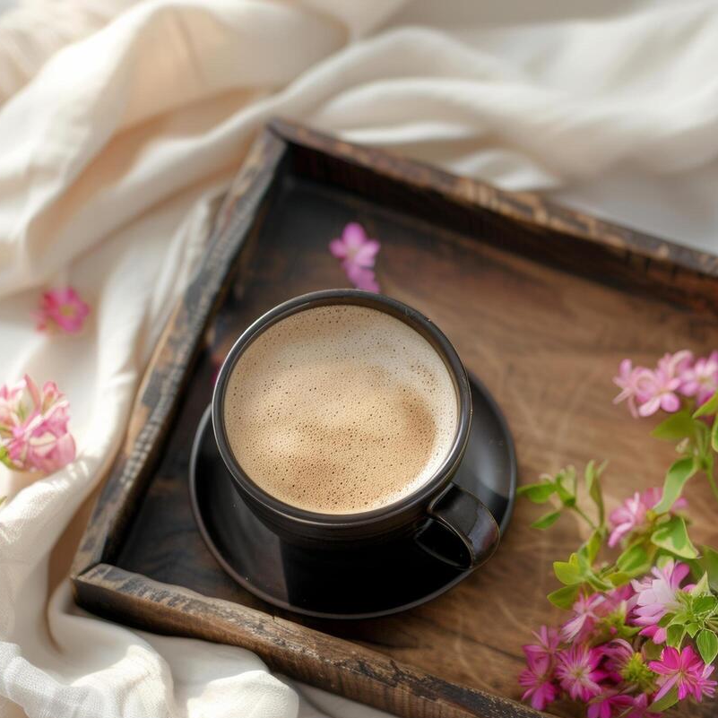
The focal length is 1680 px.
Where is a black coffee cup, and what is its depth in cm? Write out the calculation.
Pixel: (393, 522)
Opposite edges: (249, 327), (462, 566)
Size in the image = √((462 − 249)² + (566 − 327)²) = 320 px
Physical size ≈ 12.4 cm
Distance = focal length × physical size / size in the image = 1680 × 12.4 / 320 = 65.1 cm
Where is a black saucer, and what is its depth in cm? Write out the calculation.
Pixel: (348, 572)
Opposite edges: (211, 553), (513, 503)
Size in the image = √((513 − 211)² + (553 − 503)²) = 306 px
Physical size ≈ 12.7 cm
Distance = focal length × physical size / size in the image = 1680 × 12.7 / 306 = 69.7 cm
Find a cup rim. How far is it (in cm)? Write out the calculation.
Pixel: (359, 301)
Opposite edges: (210, 419), (469, 394)
Size in the image = √((469 − 210)² + (419 − 394)²) = 260 px
Physical size ≈ 10.2 cm
Distance = focal length × physical size / size in the image = 1680 × 10.2 / 260 = 65.9 cm
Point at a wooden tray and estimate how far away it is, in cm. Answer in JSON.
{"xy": [559, 416], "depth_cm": 73.9}
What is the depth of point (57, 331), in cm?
77.8
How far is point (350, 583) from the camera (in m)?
0.70
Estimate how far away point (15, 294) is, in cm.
78.5
